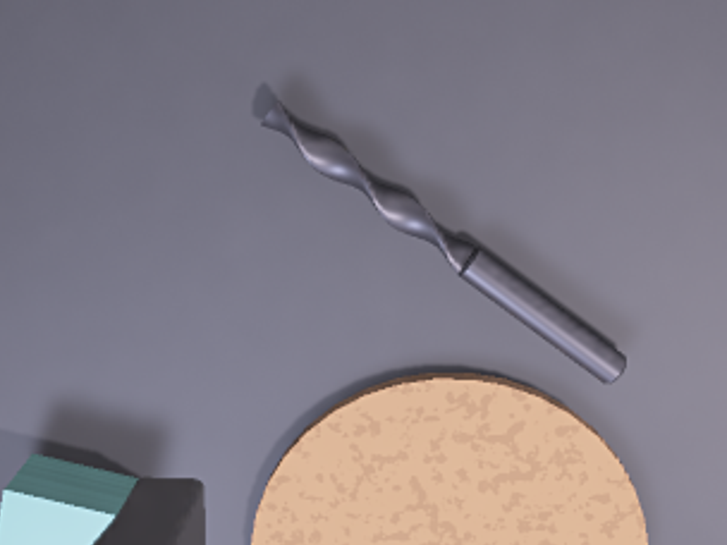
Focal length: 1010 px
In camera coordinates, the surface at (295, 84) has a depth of 0.22 m.
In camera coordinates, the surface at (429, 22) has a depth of 0.21 m.
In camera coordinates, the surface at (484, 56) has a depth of 0.21 m.
